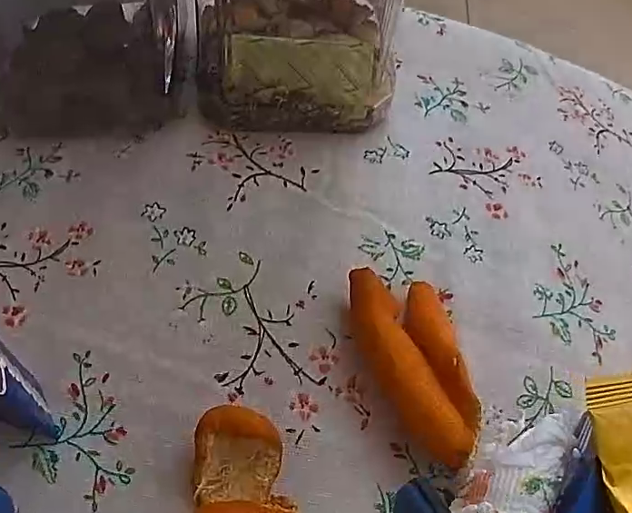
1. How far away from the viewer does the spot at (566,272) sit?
24.6 centimetres
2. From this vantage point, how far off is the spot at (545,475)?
16.3 centimetres
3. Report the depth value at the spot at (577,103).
31.3 centimetres
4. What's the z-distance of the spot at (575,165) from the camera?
28.5 centimetres
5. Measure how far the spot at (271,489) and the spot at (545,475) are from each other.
9.3 centimetres
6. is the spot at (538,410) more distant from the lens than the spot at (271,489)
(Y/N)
Y
